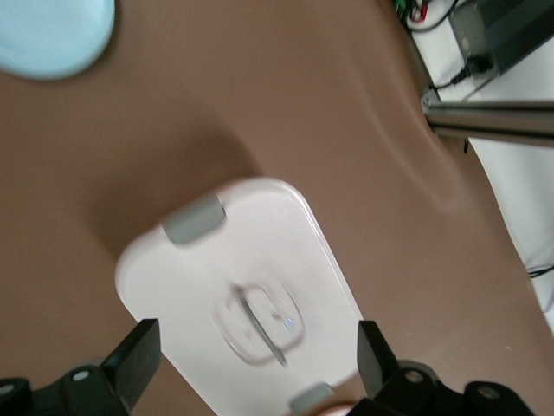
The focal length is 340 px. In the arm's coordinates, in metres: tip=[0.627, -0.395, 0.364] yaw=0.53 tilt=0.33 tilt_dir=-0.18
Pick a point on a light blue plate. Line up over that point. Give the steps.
Light blue plate: pixel (53, 39)
Where the gripper would land: (219, 214)
Offset right in the picture ≈ -0.172 m
Offset up in the picture ≈ 0.195 m
Picture right, in the arm's axes = (cos(yaw), sin(yaw)) = (cos(0.53), sin(0.53)) = (0.863, 0.506)
Picture up, in the arm's axes = (-sin(yaw), cos(yaw)) = (-0.506, 0.863)
Move = offset right * picture right + offset up * picture up = -0.172 * (0.863, 0.506) + 0.195 * (-0.506, 0.863) = (-0.247, 0.081) m
New position = tip + move = (0.627, -0.395) + (-0.247, 0.081) = (0.380, -0.314) m
Distance to move = sqrt((-0.247)^2 + 0.081^2) = 0.260 m
Lined up to begin with (within 0.02 m)? 0.260 >= 0.02, so no
